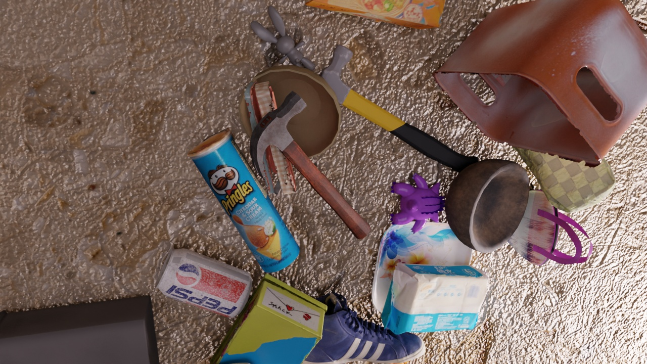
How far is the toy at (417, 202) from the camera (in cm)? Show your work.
Opposite edges: (415, 173), (415, 232)
Physical span ≈ 10.3 cm
Span in the image = 232 - 173 = 59 px
Focal length ≈ 460 px
Depth = focal length × physical span / span in the image = 460 × 10.3 / 59 = 80.3 cm
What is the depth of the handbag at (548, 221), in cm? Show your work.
Opposite edges: (528, 198), (591, 254)
Physical span ≈ 14.6 cm
Span in the image = √((591 - 528)² + (254 - 198)²) = 84 px
Depth = focal length × physical span / span in the image = 460 × 14.6 / 84 = 80.0 cm
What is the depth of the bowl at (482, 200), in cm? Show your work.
Opposite edges: (487, 159), (487, 252)
Physical span ≈ 16.0 cm
Span in the image = 252 - 159 = 93 px
Depth = focal length × physical span / span in the image = 460 × 16.0 / 93 = 79.1 cm
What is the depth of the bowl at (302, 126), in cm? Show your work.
Opposite edges: (239, 111), (341, 111)
Physical span ≈ 15.2 cm
Span in the image = 341 - 239 = 102 px
Depth = focal length × physical span / span in the image = 460 × 15.2 / 102 = 68.5 cm
